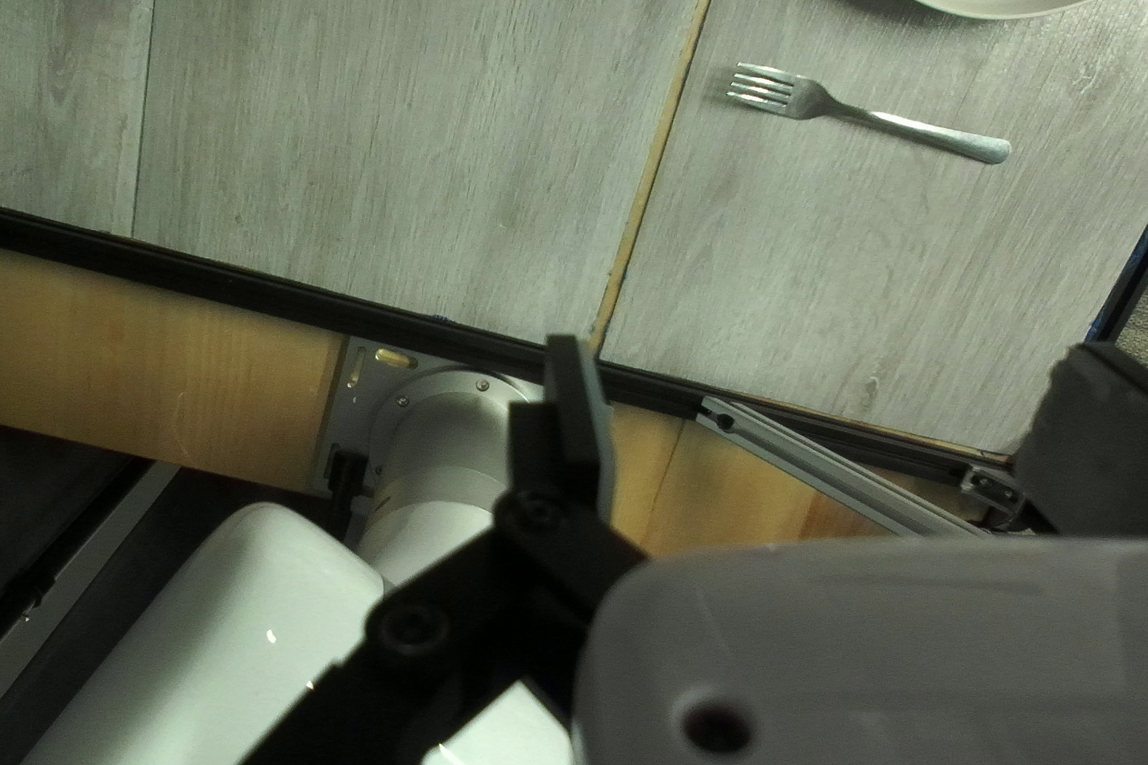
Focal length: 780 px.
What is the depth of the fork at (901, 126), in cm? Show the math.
Actual span ≈ 17.4 cm
Edges: (733, 78), (1006, 157)
Span in pixels = √((1006 - 733)² + (157 - 78)²) = 284 px
Depth = focal length · actual span / span in pixels = 780 · 17.4 / 284 = 47.8 cm
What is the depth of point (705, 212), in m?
0.492
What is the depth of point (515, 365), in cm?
52.3
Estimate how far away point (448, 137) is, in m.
0.480
